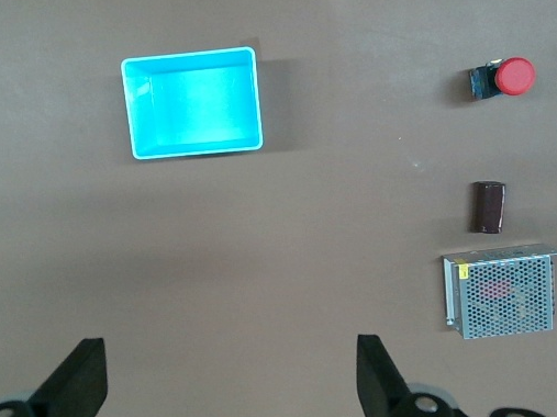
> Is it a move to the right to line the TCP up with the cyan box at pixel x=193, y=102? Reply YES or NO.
NO
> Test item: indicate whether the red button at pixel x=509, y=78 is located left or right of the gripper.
right
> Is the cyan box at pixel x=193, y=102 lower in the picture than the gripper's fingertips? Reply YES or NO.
NO
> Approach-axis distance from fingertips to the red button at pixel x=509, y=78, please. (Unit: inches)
11.4 in
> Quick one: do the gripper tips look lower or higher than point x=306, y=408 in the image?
higher
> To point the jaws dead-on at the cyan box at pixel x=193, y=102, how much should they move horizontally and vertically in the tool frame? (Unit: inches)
left by 2.9 in / up by 5.2 in
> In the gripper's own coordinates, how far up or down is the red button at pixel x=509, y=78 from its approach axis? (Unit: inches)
up by 5.9 in
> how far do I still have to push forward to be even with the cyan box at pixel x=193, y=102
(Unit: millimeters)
375 mm
